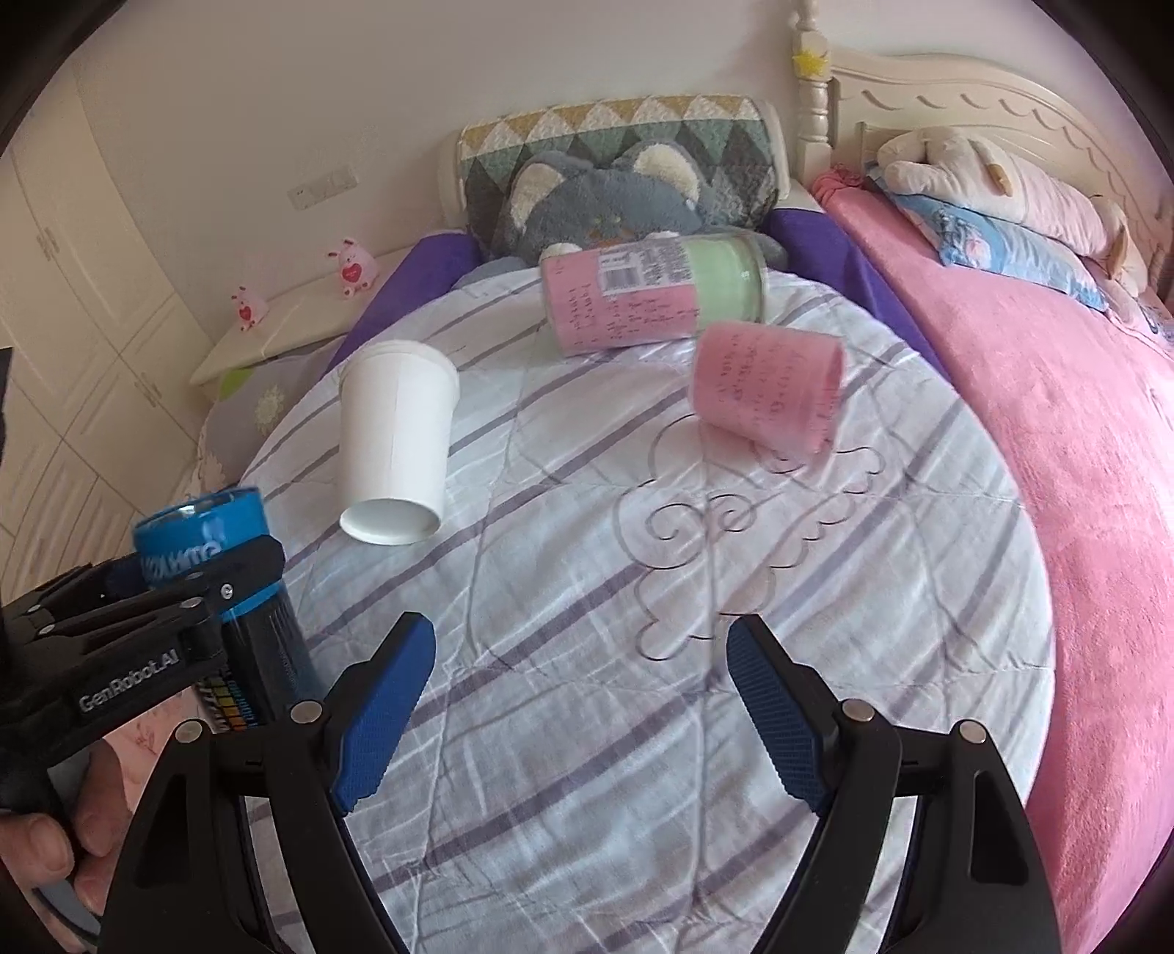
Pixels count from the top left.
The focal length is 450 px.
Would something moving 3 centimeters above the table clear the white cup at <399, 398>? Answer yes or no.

No

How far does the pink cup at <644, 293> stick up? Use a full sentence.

The pink cup at <644, 293> rises 6.2 centimeters from the table.

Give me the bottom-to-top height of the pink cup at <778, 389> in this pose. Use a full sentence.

The pink cup at <778, 389> stands 5.8 centimeters high.

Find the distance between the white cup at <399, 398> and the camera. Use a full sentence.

From where the picture was taken, the white cup at <399, 398> is about 21.2 centimeters away.

